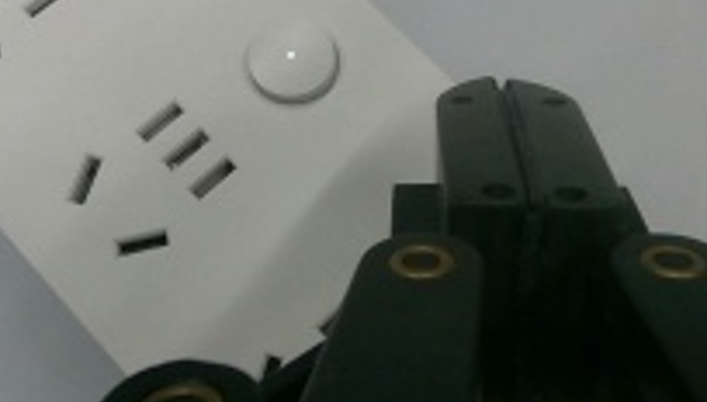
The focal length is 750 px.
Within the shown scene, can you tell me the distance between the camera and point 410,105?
0.402 ft

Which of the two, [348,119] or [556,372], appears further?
[348,119]

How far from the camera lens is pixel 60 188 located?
122mm

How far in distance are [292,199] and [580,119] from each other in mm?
46

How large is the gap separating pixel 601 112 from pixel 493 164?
0.076m

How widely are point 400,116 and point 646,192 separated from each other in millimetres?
59

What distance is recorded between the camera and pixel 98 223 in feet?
0.394

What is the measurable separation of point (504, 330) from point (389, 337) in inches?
0.81

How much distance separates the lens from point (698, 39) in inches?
6.09

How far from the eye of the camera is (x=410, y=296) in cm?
7.1

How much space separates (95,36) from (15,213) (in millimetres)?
31

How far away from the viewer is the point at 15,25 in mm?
129

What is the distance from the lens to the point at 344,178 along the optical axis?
0.393 feet

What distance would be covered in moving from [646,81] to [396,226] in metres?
0.090

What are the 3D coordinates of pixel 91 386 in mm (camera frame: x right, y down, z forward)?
(-47, 34, 144)

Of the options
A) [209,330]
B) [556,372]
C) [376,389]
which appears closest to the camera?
[376,389]

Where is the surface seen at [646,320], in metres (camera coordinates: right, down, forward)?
(0.026, 0.011, 0.065)

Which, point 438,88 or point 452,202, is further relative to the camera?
point 438,88

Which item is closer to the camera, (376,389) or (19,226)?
(376,389)

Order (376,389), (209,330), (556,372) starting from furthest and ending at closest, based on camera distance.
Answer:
(209,330) → (556,372) → (376,389)

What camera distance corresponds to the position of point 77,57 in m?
0.127

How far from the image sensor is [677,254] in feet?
0.243

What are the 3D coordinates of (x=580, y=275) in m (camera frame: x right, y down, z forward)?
(0.024, 0.008, 0.079)
